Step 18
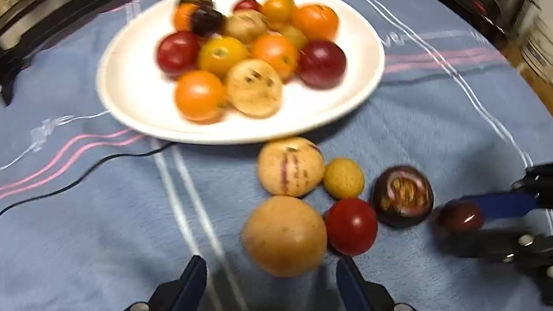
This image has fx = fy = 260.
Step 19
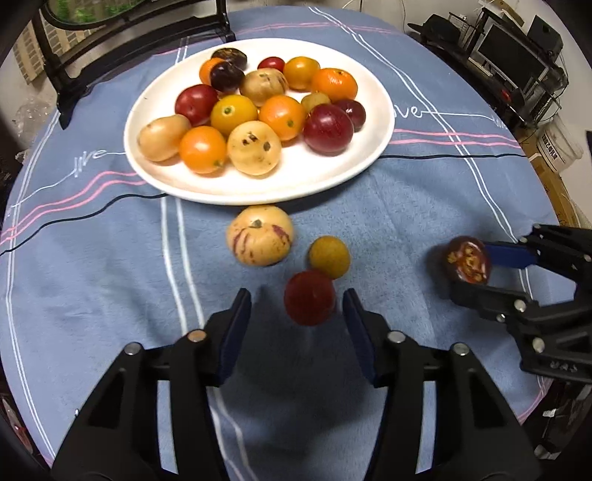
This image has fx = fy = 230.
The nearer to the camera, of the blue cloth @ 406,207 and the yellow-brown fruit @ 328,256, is the yellow-brown fruit.
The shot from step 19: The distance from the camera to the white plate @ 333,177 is 0.136 m.
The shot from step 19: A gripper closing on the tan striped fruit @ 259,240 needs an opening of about 0.040 m.
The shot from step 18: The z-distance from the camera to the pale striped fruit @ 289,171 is 0.139 m.
